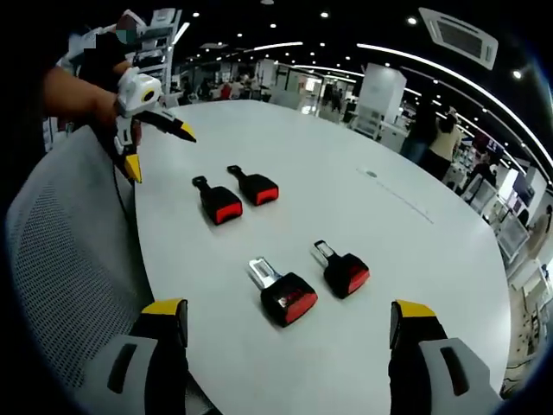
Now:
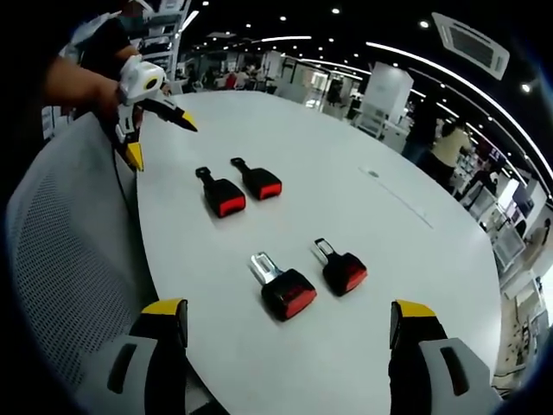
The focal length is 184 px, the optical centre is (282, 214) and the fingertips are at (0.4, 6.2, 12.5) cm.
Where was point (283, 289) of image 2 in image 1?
[282, 293]
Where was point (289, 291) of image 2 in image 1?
[289, 295]
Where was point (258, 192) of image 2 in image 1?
[255, 198]
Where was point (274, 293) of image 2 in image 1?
[273, 298]
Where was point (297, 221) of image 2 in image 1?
[295, 225]
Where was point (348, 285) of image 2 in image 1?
[350, 287]
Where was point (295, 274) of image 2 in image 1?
[295, 278]
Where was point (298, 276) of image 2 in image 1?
[298, 279]
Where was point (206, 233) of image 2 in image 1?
[203, 241]
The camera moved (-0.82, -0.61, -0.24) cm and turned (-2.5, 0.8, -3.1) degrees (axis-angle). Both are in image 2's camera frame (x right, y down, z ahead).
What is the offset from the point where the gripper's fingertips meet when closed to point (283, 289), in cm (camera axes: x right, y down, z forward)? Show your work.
Match in image 1: (282, 293)
Lens distortion: small
With the camera's turn undone = (282, 293) rotated by (2.5, -0.8, 3.1) degrees = (275, 284)
Shift in x = 275 − 283 = -8 px, too small to triangulate
Depth ≈ 19.1 cm
Right of the camera ≈ 0.1 cm
Down from the camera ≈ 8.3 cm
From the fingertips = (right, down, depth) − fingertips = (0.1, 8.3, 19.1) − (0.4, 6.2, 12.5) = (-0.3, 2.1, 6.6) cm
Would closing now pinch that exact spot? no
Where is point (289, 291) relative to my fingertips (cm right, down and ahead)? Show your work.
Match in image 1: (289, 295)
Lens distortion: small
With the camera's turn undone = (289, 295) rotated by (2.5, -0.8, 3.1) degrees = (282, 286)
Shift in x = 282 − 289 = -7 px, too small to triangulate
Depth ≈ 19.0 cm
Right of the camera ≈ 0.8 cm
Down from the camera ≈ 8.6 cm
From the fingertips = (right, down, depth) − fingertips = (0.8, 8.6, 19.0) − (0.4, 6.2, 12.5) = (0.4, 2.4, 6.5) cm
Would closing now pinch that exact spot? no
